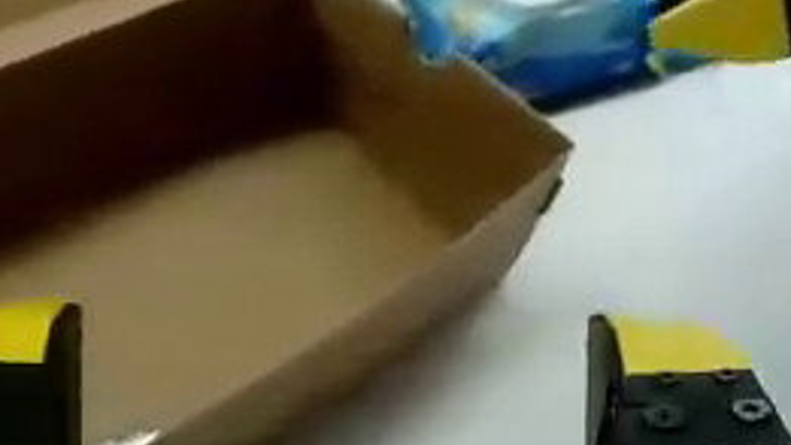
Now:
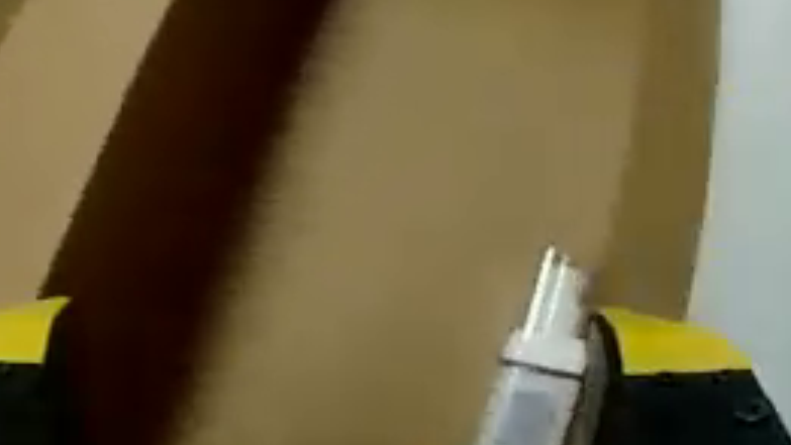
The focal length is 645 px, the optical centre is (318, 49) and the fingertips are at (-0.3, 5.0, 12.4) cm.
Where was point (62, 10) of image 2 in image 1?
[22, 42]
